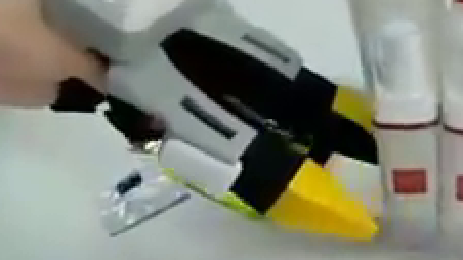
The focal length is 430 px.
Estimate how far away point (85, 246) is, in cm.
26.5
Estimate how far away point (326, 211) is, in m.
0.171
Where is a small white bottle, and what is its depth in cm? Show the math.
Position in the image: (406, 107)
Endpoints: (375, 134), (437, 134)
Span in pixels = 437 - 375 = 62 px
Physical span ≈ 2.5 cm
Depth = focal length × physical span / span in pixels = 430 × 2.5 / 62 = 17.3 cm
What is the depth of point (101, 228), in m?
0.278
